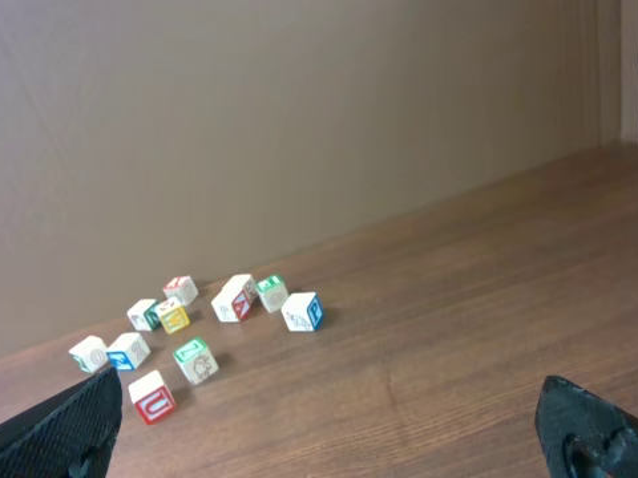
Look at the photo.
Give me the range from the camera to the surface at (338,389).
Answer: About 36.7 cm
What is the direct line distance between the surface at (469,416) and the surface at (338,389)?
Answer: About 11.1 cm
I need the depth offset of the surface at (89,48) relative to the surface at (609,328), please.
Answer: About 18.6 cm
